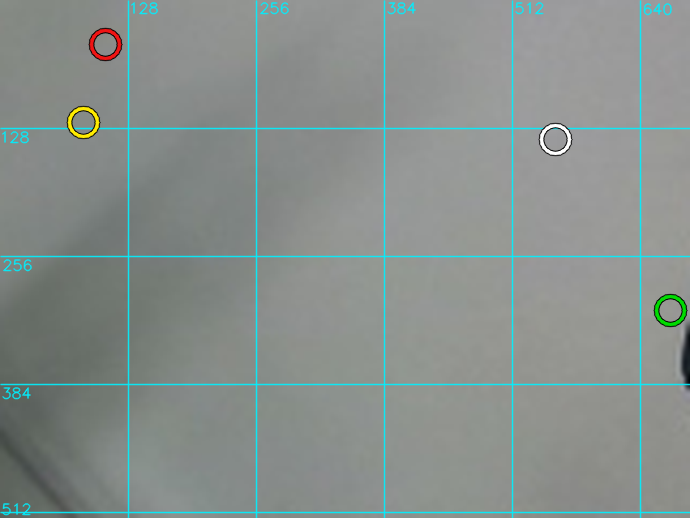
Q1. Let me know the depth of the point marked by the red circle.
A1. 216 millimeters

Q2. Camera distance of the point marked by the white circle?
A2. 241 millimeters

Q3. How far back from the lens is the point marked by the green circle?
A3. 243 millimeters

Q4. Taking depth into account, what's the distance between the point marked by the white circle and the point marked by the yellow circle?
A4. 115 millimeters

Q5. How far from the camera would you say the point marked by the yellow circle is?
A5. 212 millimeters

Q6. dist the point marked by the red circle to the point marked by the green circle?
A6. 149 millimeters

